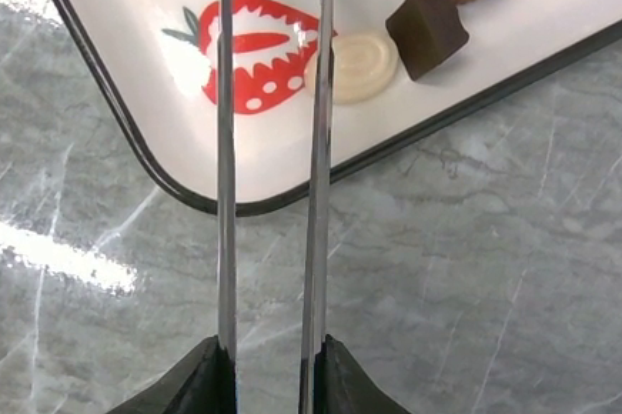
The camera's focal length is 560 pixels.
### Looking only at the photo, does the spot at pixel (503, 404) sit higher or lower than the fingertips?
The spot at pixel (503, 404) is lower in the photo.

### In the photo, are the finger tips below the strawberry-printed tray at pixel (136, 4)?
Yes.

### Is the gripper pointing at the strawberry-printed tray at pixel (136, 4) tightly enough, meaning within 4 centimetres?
No

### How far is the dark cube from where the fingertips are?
Distance is 13.6 centimetres.

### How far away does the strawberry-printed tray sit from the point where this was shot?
Estimated at 22.2 centimetres.

